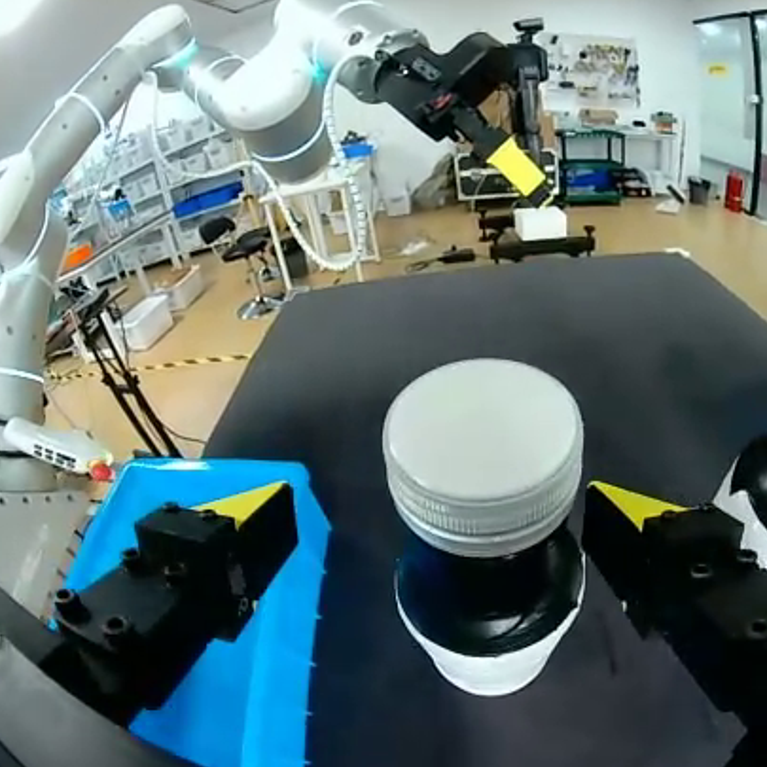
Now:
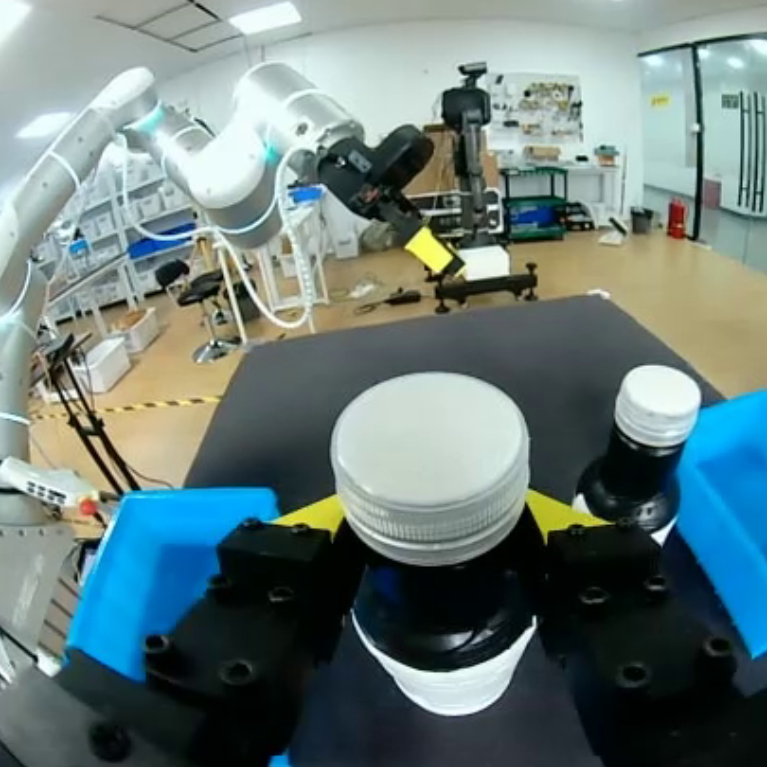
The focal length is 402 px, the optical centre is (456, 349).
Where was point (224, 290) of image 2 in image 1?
[271, 246]
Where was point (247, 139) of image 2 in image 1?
[290, 55]
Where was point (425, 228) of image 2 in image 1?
[509, 139]
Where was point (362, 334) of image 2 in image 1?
[415, 283]
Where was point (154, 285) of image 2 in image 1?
[199, 243]
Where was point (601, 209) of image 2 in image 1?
[658, 176]
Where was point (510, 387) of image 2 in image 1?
[592, 346]
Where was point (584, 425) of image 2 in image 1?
[678, 395]
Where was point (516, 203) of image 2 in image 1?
[572, 165]
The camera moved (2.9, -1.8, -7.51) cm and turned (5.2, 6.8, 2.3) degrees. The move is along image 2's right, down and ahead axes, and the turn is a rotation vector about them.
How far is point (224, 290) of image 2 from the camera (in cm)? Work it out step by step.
In image 1: (271, 246)
Lens distortion: too large to triangulate
Depth ≈ 246.3 cm
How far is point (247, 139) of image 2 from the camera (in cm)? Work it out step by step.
In image 1: (290, 55)
Lens distortion: too large to triangulate
Depth ≈ 38.0 cm
